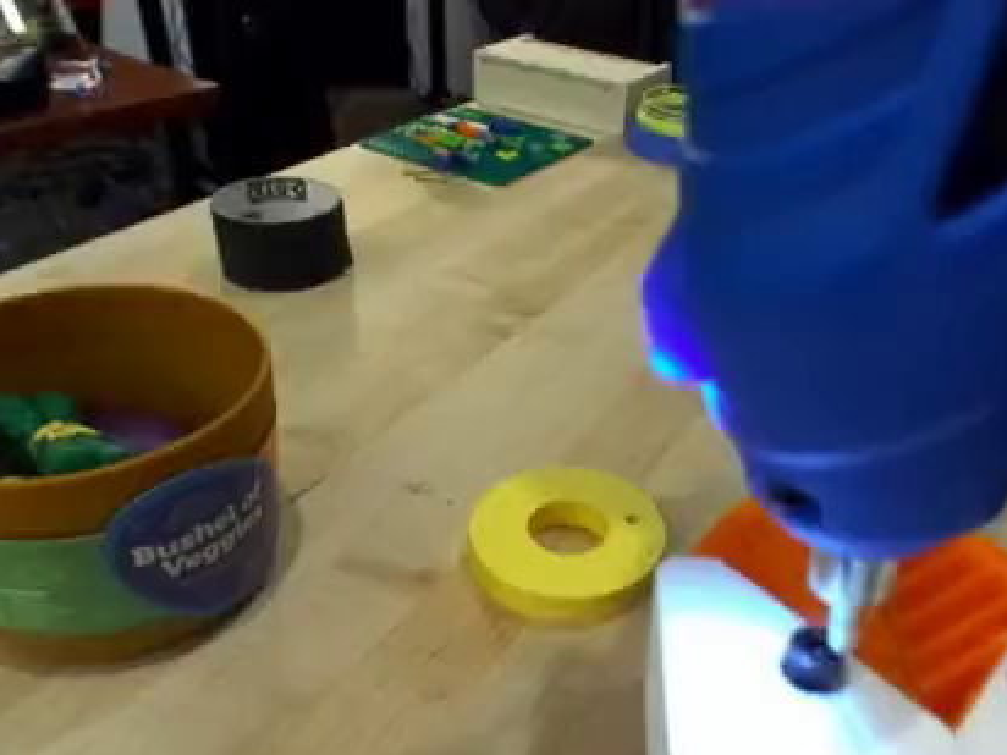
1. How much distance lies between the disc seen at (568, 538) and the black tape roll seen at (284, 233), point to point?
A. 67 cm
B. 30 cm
B. 30 cm
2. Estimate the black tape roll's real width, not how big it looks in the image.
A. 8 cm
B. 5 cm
A. 8 cm
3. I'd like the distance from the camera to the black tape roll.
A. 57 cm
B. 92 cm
A. 57 cm
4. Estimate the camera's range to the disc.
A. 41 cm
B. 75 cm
A. 41 cm
